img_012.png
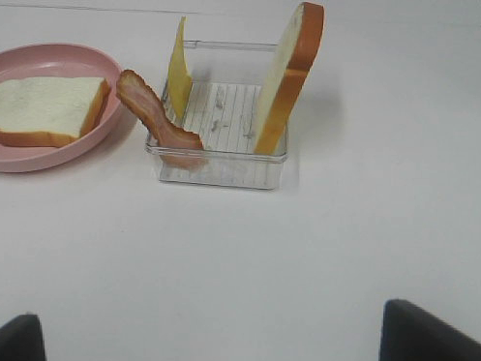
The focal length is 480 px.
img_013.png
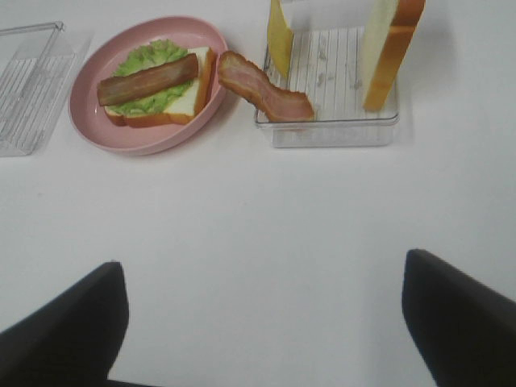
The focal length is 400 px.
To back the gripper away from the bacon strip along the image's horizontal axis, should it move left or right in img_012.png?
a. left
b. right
b.
